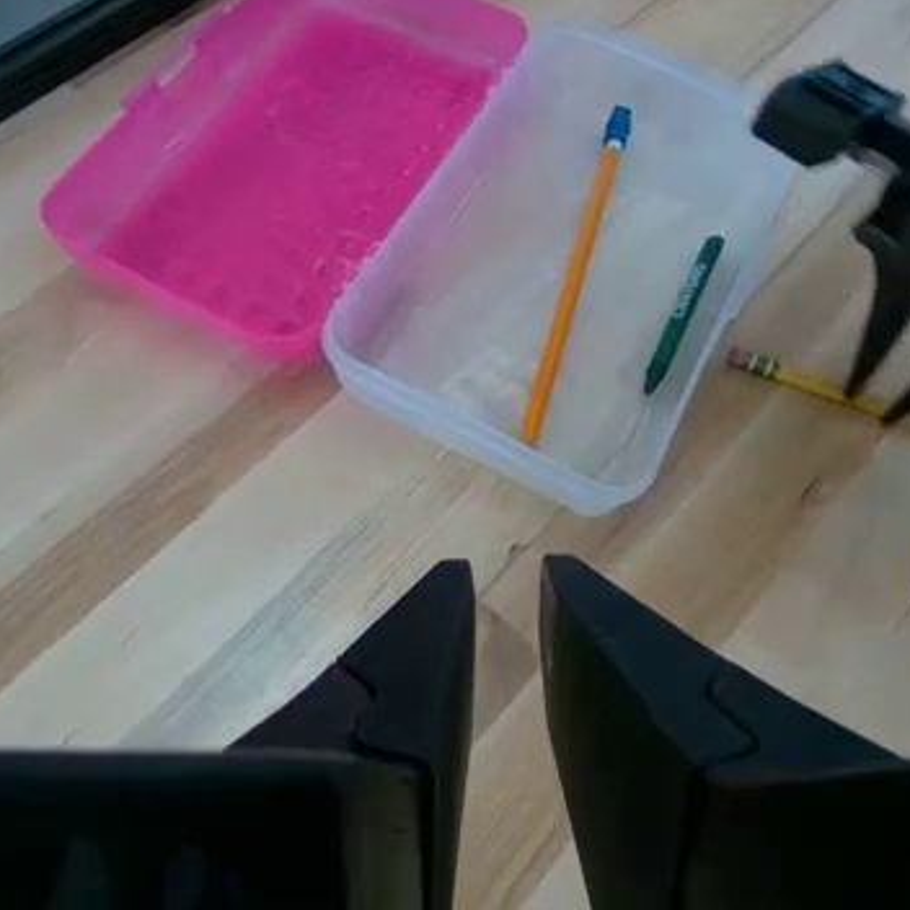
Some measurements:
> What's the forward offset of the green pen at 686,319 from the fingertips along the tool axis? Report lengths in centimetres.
About 25.7 centimetres
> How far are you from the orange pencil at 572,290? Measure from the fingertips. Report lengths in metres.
About 0.271 metres
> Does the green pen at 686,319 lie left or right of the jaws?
Right
